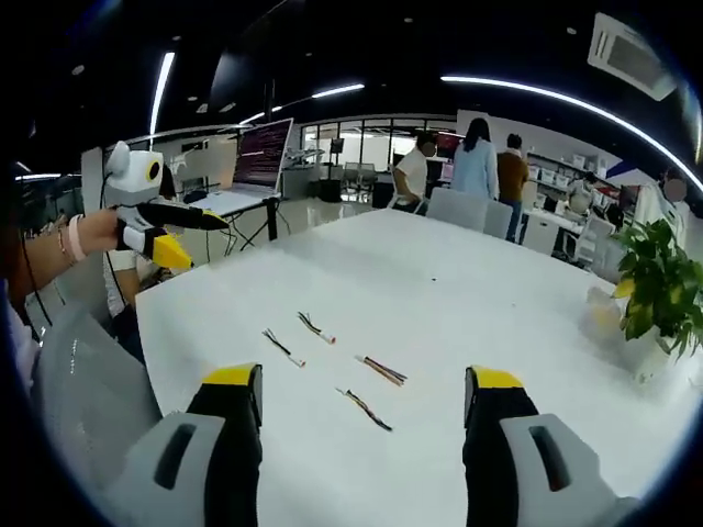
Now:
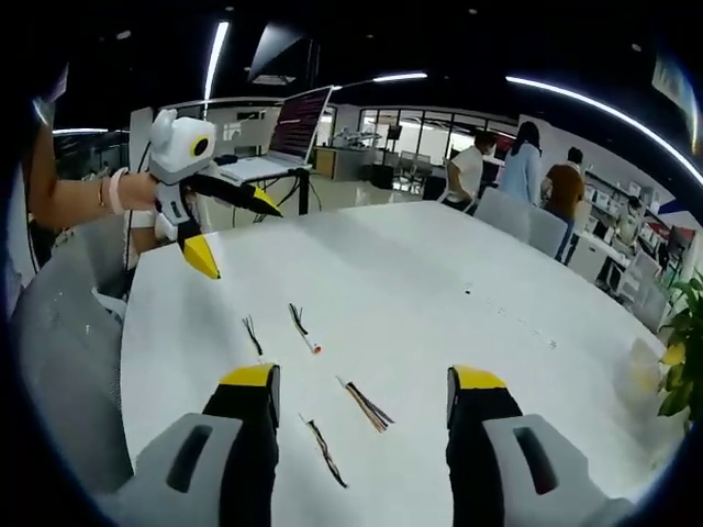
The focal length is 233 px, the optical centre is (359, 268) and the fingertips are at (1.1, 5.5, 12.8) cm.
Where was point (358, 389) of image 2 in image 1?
[374, 360]
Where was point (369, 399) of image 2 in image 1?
[383, 365]
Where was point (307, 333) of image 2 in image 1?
[320, 330]
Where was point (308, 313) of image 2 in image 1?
[314, 316]
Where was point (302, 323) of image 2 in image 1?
[313, 324]
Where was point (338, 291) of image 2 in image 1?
[332, 296]
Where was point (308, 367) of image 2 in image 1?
[328, 354]
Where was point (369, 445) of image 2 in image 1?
[395, 397]
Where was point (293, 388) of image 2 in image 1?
[324, 371]
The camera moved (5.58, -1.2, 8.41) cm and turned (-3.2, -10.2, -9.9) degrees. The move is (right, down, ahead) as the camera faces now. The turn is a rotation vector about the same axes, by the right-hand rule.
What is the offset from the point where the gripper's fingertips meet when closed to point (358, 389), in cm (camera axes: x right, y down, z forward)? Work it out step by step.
In image 1: (374, 360)
Lens distortion: small
With the camera's turn undone = (374, 360) rotated by (3.2, 10.2, 9.9) degrees = (400, 352)
Shift in x = 400 − 358 = 42 px
Pixels from centre = 400 − 359 = 41 px
Depth = (focal length × move right − pixels from centre × move ahead) ÷ shift = (233 × 5.58 − 41 × 8.41) ÷ 42 = (1300.14 − 344.81) ÷ 42 = 955.33 ÷ 42 = 22.7 cm
Right of the camera ≈ -0.2 cm
Down from the camera ≈ 13.1 cm
Offset = (right, down, depth) − fingertips = (-0.2, 13.1, 22.7) − (1.1, 5.5, 12.8) = (-1.3, 7.6, 9.9) cm
Between the fingers? no
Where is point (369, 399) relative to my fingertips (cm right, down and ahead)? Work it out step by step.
In image 1: (383, 365)
Lens distortion: large, but it mostly cancels out here
With the camera's turn undone = (383, 365) rotated by (3.2, 10.2, 9.9) degrees = (409, 359)
Shift in x = 409 − 369 = 40 px
Pixels from centre = 409 − 359 = 50 px
Depth = (focal length × move right − pixels from centre × move ahead) ÷ shift = (233 × 5.58 − 50 × 8.41) ÷ 40 = (1300.14 − 420.5) ÷ 40 = 879.64 ÷ 40 = 22.0 cm
Right of the camera ≈ 1.0 cm
Down from the camera ≈ 14.0 cm
Offset = (right, down, depth) − fingertips = (1.0, 14.0, 22.0) − (1.1, 5.5, 12.8) = (-0.1, 8.5, 9.2) cm
Between the fingers? no
